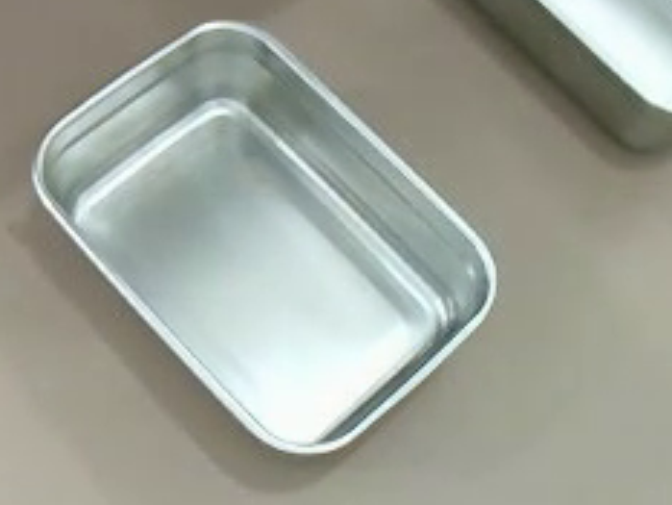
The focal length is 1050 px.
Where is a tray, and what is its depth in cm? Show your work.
Position in the image: (312, 281)
Edge pixels: (125, 75), (412, 387)
Size in pixels = sqrt((412 - 125)^2 + (387 - 75)^2) = 424 px
Real size: about 19.0 cm
Distance = focal length * real size / size in pixels = 1050 * 19.0 / 424 = 47.1 cm
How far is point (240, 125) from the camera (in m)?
0.501
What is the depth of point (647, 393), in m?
0.483
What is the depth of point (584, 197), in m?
0.515
